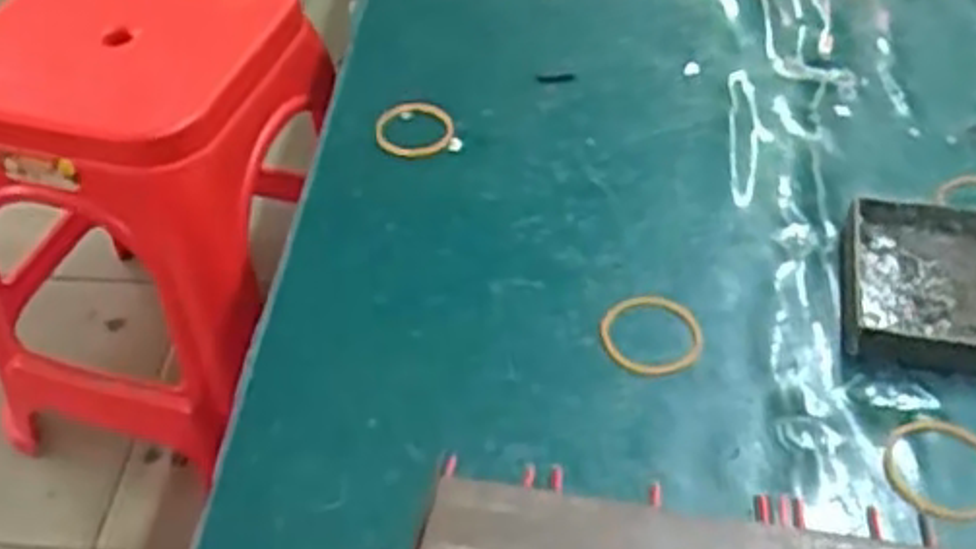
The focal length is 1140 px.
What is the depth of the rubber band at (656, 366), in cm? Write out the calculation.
Edges: (598, 337), (704, 337)
Physical size: about 3.6 cm
Apparent size = 704 - 598 = 106 px
Depth = focal length * physical size / apparent size = 1140 * 3.6 / 106 = 38.7 cm
